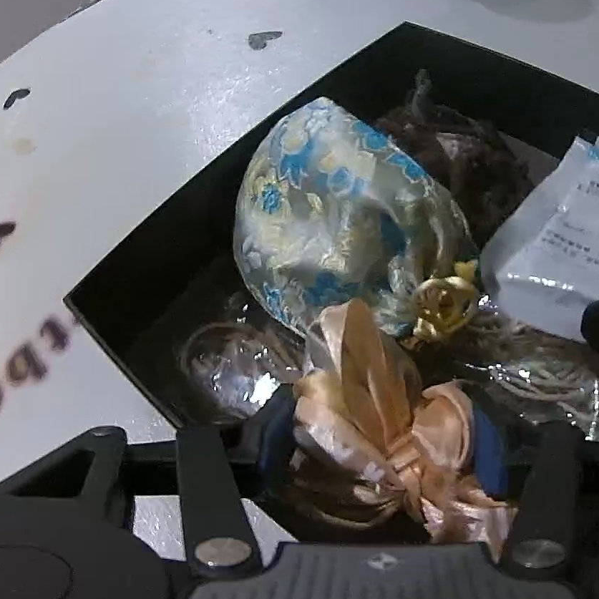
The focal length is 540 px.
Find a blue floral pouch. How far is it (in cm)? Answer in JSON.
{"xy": [340, 217], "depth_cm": 16.0}
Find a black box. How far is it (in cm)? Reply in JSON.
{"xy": [133, 298], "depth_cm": 18.6}
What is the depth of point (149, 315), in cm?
19.7
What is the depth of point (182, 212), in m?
0.19
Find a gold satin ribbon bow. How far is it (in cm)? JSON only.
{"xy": [383, 446], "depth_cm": 13.0}
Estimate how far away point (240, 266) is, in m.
0.19
